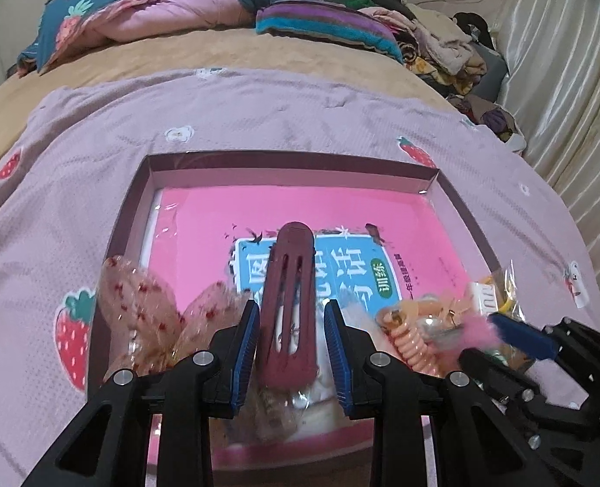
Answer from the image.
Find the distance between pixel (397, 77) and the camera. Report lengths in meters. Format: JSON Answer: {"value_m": 0.647}
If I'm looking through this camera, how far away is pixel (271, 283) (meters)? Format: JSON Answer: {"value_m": 0.154}
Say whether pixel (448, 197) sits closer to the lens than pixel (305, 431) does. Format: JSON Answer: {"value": false}
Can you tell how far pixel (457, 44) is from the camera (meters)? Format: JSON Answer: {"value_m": 1.065}
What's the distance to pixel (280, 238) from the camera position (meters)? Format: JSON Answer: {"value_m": 0.176}
